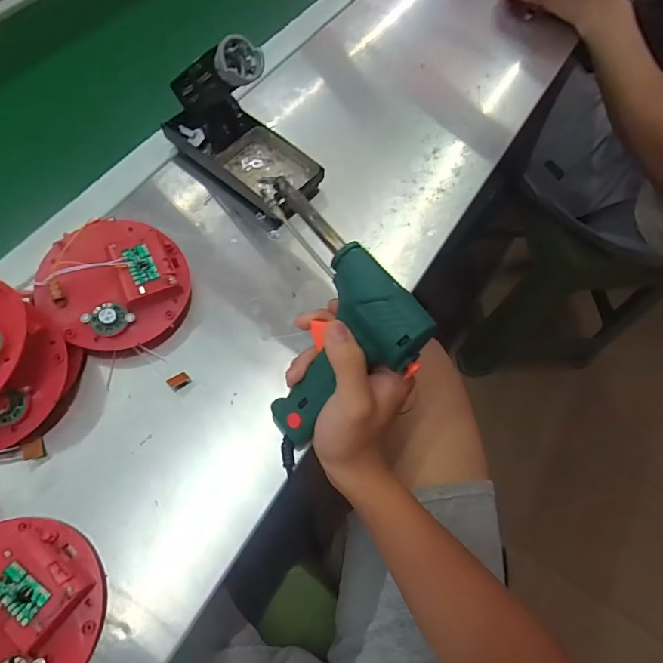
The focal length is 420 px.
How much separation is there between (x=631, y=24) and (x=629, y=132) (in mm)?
132

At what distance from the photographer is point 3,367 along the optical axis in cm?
30.3

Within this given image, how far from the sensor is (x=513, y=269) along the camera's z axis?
1247 mm

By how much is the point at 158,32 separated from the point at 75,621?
611mm

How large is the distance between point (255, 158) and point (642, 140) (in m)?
0.53

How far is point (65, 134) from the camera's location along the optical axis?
1.655 feet

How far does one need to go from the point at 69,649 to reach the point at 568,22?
87.9cm

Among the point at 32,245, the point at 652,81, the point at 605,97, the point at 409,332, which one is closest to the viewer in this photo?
the point at 409,332

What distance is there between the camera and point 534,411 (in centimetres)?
132.5

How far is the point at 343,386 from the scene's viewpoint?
0.29 metres

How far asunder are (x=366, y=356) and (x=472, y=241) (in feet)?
2.65

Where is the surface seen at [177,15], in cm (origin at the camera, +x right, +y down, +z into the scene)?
(-19.0, -39.0, 52.2)

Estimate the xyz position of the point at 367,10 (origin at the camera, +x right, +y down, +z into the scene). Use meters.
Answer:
(0.170, -1.520, 2.007)

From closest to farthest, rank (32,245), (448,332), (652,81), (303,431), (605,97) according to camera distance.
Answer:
(303,431), (32,245), (652,81), (605,97), (448,332)

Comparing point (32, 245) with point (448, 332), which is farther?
point (448, 332)

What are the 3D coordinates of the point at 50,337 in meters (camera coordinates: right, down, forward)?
(-0.228, 0.005, 0.344)

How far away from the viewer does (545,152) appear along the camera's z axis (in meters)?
0.71

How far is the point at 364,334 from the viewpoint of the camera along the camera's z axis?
0.29 m

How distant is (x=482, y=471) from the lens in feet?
1.65

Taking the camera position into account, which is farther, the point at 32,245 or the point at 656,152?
the point at 656,152

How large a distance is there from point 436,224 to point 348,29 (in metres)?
2.08

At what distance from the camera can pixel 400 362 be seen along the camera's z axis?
288mm

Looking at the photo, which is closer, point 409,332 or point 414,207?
point 409,332
